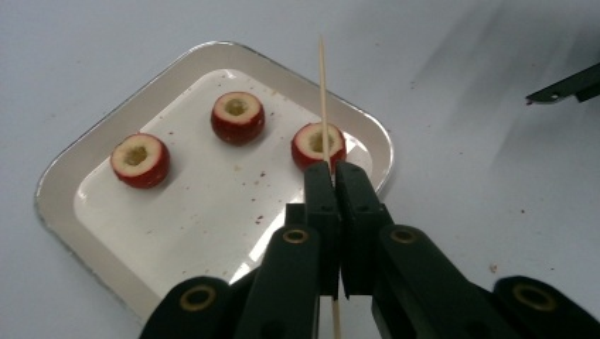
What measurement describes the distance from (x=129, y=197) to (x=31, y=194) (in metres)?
0.059

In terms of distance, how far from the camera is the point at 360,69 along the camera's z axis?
21.8 cm

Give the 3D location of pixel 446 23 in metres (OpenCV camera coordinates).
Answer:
(0.115, -0.115, 0.239)

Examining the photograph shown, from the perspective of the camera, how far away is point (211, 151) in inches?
7.24

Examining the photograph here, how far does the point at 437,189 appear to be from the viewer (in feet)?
0.578

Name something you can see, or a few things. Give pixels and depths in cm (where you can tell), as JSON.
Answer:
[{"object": "shallow white tray", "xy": [212, 47], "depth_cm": 20.4}, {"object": "thin wooden skewer", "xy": [323, 91]}]

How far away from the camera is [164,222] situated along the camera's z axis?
0.165 metres

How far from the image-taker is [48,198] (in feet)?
0.520

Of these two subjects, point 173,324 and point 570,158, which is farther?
point 570,158

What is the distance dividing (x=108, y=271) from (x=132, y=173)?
0.049 m

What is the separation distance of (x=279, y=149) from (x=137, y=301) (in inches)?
4.16

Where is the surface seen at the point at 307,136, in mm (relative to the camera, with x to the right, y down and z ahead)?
(4, -18, 166)

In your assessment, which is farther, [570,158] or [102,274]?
[570,158]

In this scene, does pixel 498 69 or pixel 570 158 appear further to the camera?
pixel 498 69

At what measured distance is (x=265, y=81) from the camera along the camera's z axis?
0.206 m

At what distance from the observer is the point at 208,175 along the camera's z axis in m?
0.177

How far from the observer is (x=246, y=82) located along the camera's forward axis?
0.686ft

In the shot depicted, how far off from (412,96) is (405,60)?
34 mm
